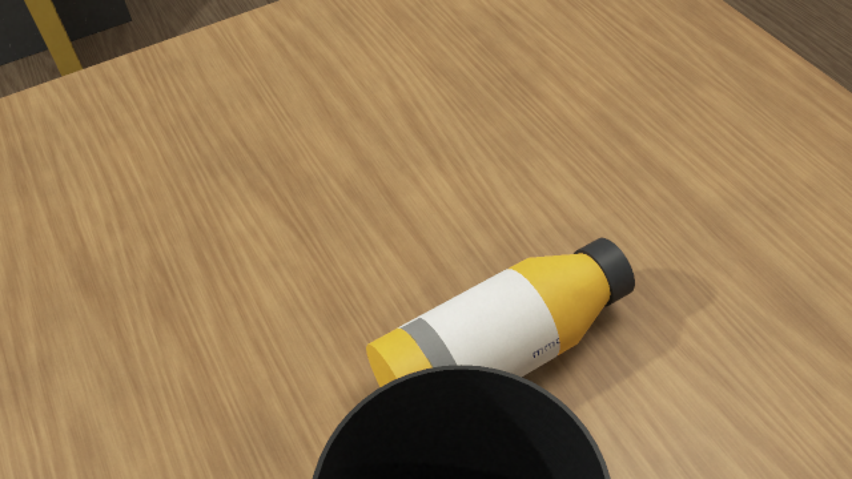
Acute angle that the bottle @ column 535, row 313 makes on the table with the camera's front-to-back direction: 62°
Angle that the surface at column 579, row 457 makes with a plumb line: 0°
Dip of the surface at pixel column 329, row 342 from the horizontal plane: 0°
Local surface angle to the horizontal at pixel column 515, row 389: 90°
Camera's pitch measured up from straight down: 40°
